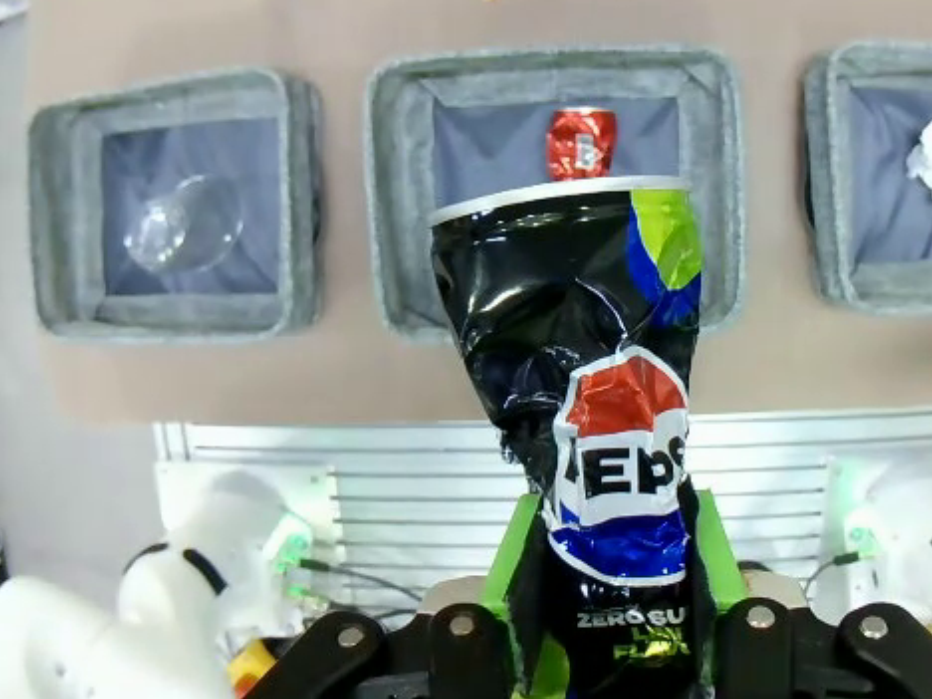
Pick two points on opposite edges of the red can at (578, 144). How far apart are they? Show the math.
Physical span ~ 5.2 cm
Edges: (548, 144), (614, 144)
Span in the image = 614 - 548 = 66 px
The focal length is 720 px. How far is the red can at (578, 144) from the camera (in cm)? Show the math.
Distance from the camera = focal length * physical span / span in the image = 720 * 5.2 / 66 = 56.7 cm
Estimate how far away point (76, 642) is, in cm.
45.2
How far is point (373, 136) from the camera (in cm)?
52.1
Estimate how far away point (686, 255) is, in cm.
12.7
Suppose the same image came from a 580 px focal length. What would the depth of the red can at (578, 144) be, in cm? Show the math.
Distance from the camera = focal length * physical span / span in the image = 580 * 5.2 / 66 = 45.7 cm
